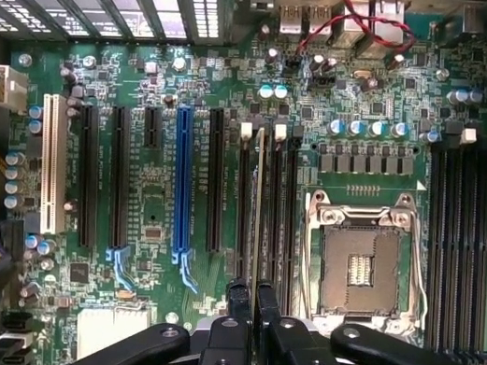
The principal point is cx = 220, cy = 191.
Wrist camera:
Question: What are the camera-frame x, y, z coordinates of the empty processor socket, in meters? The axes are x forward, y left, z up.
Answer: (0.236, -0.090, -0.049)

